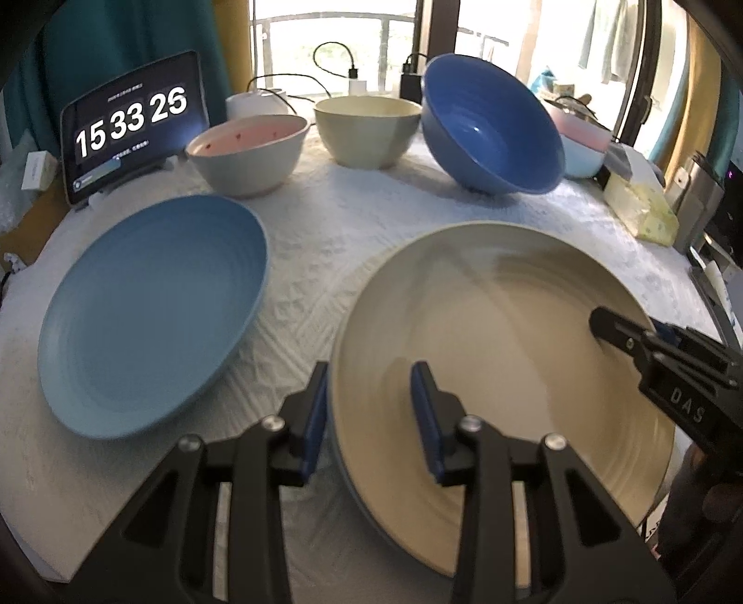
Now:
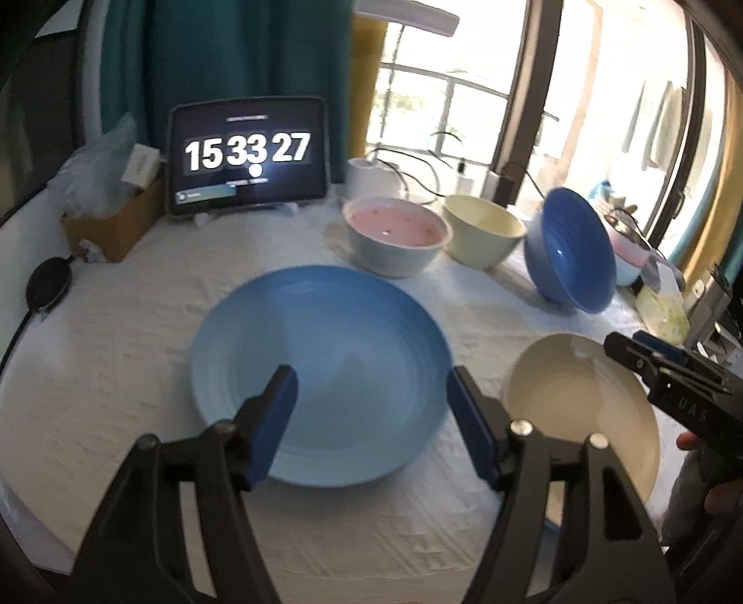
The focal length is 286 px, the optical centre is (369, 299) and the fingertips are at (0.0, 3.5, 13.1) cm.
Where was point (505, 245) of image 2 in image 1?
[390, 128]
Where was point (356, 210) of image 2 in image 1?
[214, 138]
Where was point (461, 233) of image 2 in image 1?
[332, 128]
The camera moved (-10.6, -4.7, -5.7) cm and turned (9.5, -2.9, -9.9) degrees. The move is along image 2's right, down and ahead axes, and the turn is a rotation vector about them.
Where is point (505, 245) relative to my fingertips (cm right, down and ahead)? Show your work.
In image 1: (390, 128)
Lens distortion: too large to triangulate
Depth by eye: about 30.6 cm
Right of the camera: about 16.0 cm
Down from the camera: about -6.4 cm
From the fingertips = (right, down, depth) - fingertips = (16.0, -6.4, 30.6) - (0.0, 3.5, 13.1) = (16.0, -9.9, 17.5) cm
Between the fingers? no
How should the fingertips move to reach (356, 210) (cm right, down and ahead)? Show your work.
In image 1: (214, 138)
Lens distortion: too large to triangulate
Depth by eye: about 31.7 cm
Right of the camera: about -1.5 cm
Down from the camera: about -10.3 cm
From the fingertips = (right, down, depth) - fingertips = (-1.5, -10.3, 31.7) - (0.0, 3.5, 13.1) = (-1.5, -13.8, 18.6) cm
Between the fingers? no
